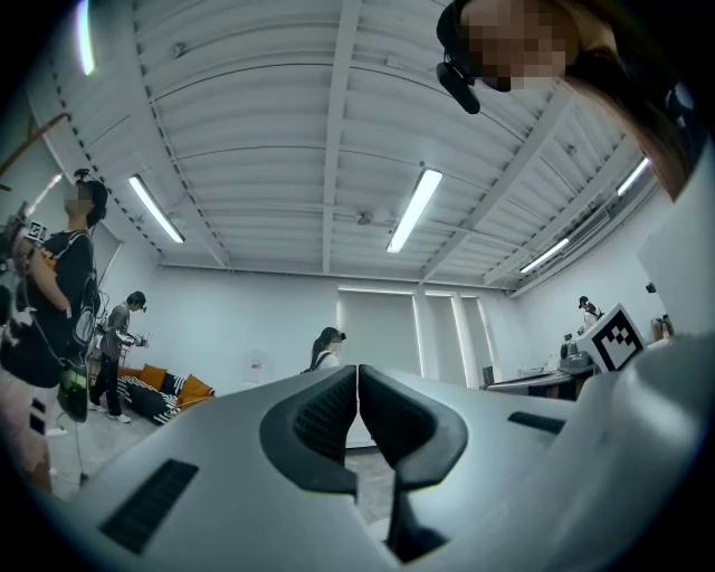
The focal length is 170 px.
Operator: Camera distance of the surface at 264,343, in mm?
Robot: That's 2656 mm.
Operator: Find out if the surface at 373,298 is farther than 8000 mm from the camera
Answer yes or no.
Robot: no
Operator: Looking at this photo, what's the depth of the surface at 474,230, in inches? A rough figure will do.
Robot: About 90 in from the camera.
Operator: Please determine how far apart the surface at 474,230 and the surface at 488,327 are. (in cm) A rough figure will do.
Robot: 283 cm
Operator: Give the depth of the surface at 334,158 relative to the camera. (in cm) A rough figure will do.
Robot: 143 cm.
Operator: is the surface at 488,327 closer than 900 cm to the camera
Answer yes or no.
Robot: yes
